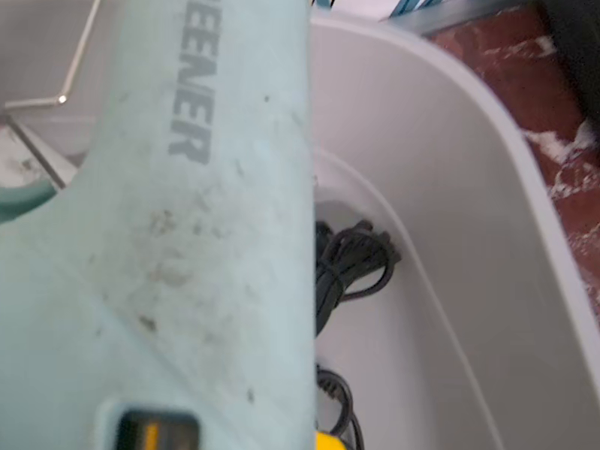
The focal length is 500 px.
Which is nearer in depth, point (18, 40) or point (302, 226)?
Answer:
Point (302, 226).
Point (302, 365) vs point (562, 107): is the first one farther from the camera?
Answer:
Nope.
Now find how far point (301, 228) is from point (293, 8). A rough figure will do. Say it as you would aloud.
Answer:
Five centimetres.
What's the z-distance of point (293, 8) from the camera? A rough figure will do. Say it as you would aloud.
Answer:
Twelve centimetres.
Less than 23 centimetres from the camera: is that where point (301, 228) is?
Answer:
Yep.
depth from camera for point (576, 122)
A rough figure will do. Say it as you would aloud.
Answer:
Thirty-nine centimetres.
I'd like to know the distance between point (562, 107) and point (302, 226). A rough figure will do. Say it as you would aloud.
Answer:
Thirty-five centimetres.
